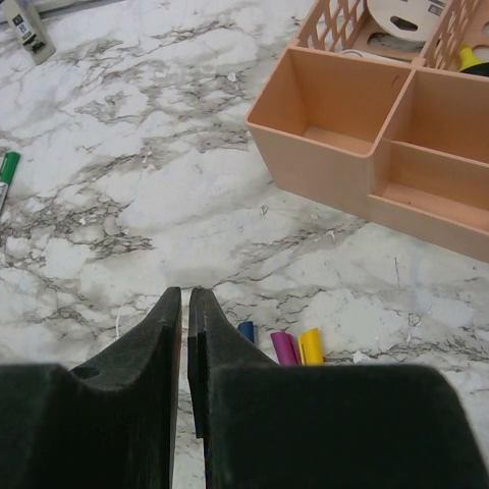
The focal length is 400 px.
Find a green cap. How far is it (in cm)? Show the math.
Location: (10, 162)
Opposite edges: (3, 181), (13, 152)
Apparent size = √((13 − 3)² + (181 − 152)²) = 31 px
Real size ≈ 3.7 cm
Depth = focal length × real size / apparent size = 400 × 3.7 / 31 = 47.7 cm
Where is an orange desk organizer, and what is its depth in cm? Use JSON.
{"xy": [415, 147], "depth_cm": 23.8}
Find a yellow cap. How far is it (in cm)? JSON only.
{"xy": [309, 340], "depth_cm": 27.1}
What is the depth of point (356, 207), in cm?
28.4
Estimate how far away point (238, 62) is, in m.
0.396
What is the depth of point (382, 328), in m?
0.267
